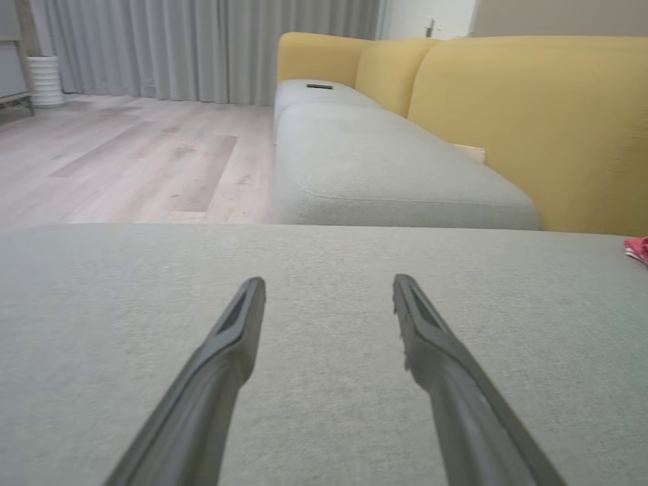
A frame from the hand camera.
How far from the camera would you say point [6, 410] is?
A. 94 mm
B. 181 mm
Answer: B
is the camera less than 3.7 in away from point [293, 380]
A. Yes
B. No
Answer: B
